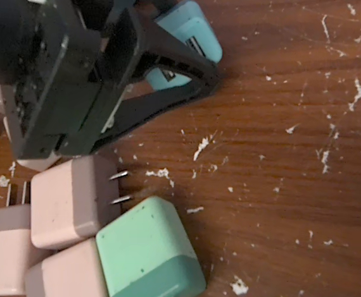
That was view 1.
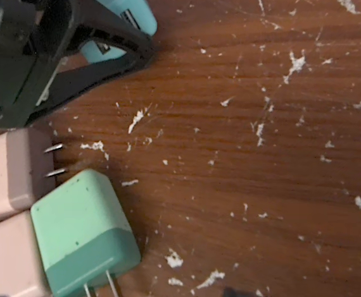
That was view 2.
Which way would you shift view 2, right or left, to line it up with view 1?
Right.
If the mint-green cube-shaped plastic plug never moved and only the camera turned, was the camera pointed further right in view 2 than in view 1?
Yes.
